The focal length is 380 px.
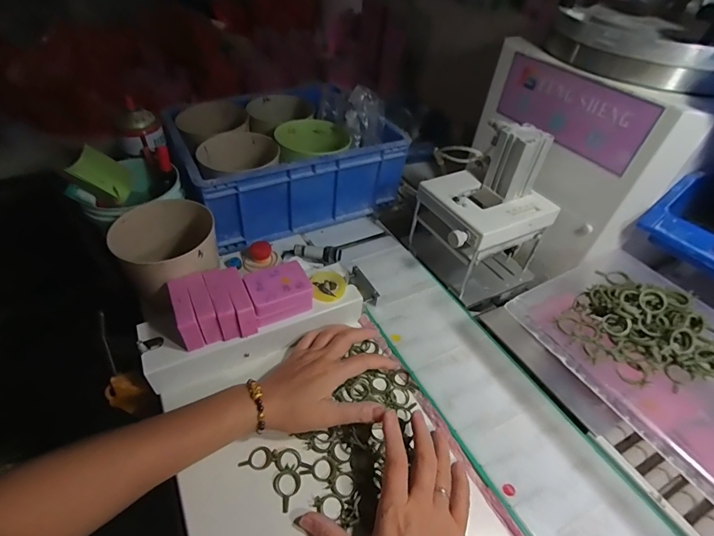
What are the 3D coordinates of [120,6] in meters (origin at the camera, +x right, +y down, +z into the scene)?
(-0.574, -0.628, 0.912)

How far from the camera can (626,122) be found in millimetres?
439

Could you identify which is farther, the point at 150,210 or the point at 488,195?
the point at 488,195

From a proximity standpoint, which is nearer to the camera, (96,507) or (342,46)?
(96,507)

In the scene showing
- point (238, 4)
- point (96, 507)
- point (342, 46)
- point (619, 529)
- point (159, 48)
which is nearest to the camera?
point (96, 507)

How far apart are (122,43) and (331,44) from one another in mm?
663

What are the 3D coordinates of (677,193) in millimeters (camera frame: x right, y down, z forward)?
(343, -79, 444)

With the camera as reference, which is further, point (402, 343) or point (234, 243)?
point (234, 243)

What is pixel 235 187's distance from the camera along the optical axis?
495 millimetres

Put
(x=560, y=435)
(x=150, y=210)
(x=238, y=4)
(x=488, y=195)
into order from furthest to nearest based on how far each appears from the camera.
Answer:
(x=238, y=4) → (x=488, y=195) → (x=150, y=210) → (x=560, y=435)

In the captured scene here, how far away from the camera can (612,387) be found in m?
0.337

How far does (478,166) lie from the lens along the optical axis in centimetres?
54.8

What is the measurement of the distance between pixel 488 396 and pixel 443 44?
87.6cm

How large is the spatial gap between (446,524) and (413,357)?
0.578ft

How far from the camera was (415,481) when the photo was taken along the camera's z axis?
321 millimetres

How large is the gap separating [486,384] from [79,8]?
109.1 centimetres

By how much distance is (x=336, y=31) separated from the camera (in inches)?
50.18

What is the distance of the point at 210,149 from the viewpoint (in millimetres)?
555

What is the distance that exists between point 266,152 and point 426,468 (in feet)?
1.606

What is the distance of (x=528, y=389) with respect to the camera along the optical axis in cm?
42.6

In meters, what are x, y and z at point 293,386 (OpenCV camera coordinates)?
(-0.064, 0.118, 0.369)

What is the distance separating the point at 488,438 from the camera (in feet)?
1.255

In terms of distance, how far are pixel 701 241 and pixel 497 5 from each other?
0.711m
